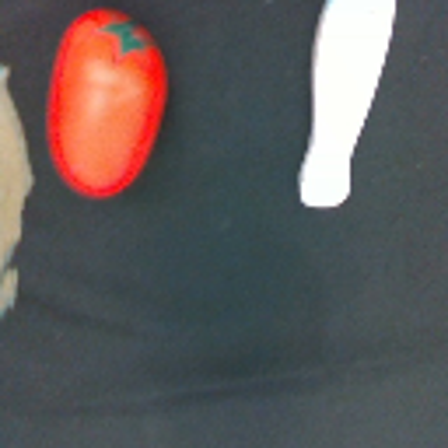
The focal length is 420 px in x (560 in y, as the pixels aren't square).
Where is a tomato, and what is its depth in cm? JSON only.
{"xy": [106, 96], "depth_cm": 20.1}
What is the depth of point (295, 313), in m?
0.289
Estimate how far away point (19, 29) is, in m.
0.224
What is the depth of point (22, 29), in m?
0.224
